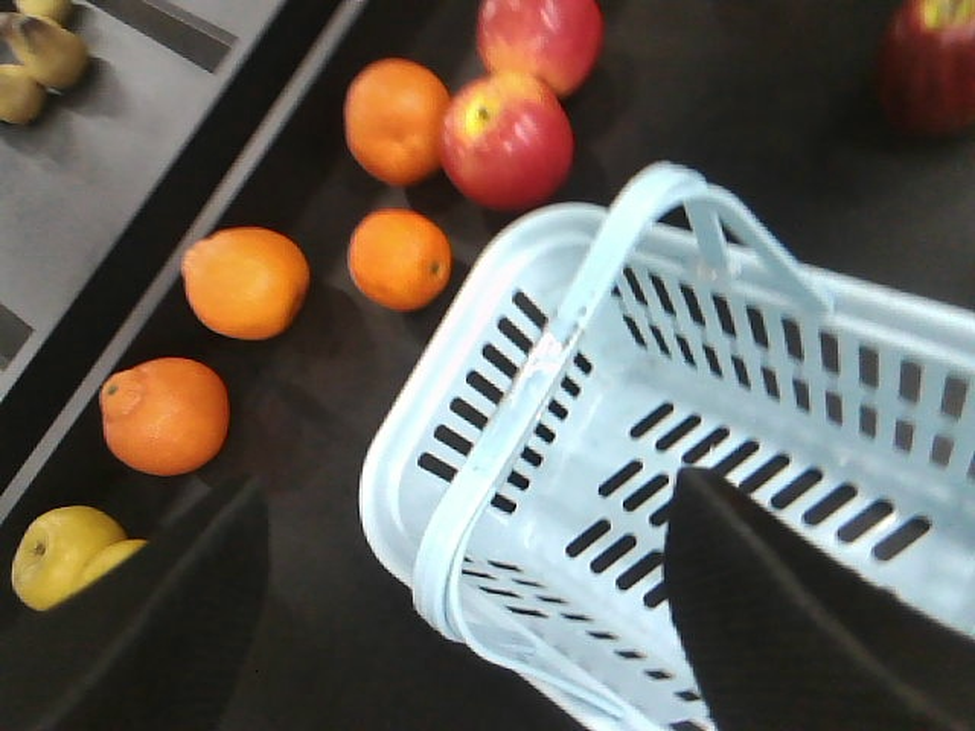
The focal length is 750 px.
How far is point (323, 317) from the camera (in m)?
0.625
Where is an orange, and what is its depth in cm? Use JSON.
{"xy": [168, 404], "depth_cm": 56.6}
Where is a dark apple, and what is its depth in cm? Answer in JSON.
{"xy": [506, 140], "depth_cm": 50.2}
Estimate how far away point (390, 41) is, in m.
0.686
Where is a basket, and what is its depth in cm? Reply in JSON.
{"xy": [614, 349], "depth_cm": 46.2}
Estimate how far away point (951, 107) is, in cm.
40.8
